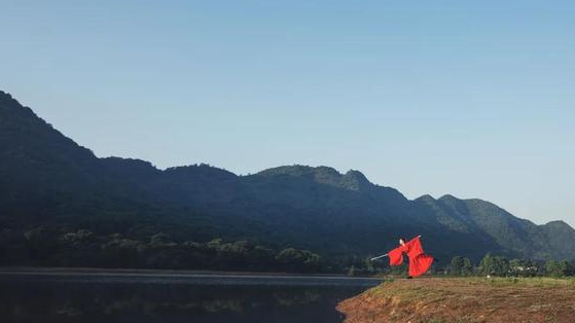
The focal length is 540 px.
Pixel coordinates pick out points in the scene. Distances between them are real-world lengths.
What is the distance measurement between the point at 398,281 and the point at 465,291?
28.0 metres

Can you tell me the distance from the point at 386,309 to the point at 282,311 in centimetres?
1570

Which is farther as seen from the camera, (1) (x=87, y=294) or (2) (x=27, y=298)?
(1) (x=87, y=294)

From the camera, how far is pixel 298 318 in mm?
55602

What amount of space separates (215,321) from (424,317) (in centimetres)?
2031

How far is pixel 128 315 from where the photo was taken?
2030 inches

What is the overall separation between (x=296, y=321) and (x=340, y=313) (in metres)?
12.9

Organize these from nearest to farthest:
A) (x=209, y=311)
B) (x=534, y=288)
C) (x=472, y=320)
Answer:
(x=472, y=320), (x=534, y=288), (x=209, y=311)

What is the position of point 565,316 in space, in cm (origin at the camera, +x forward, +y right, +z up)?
(3022, 1597, -890)

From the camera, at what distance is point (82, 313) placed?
5096 centimetres

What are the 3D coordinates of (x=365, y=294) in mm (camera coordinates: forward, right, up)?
(67912, 10006, -17027)

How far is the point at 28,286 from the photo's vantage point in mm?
77732

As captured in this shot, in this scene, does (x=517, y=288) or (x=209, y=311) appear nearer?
(x=517, y=288)

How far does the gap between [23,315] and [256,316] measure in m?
21.8

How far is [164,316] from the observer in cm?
5218

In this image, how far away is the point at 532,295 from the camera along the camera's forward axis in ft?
128

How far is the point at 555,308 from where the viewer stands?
32403mm

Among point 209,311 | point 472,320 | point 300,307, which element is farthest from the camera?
point 300,307

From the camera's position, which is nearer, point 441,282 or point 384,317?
point 384,317

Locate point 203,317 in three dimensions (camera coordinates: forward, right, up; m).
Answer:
(52.98, -8.33, -15.42)

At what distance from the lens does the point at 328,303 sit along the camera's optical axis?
76.8 m

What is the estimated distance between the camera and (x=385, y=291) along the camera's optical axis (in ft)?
197

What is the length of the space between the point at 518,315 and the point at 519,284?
80.4 feet
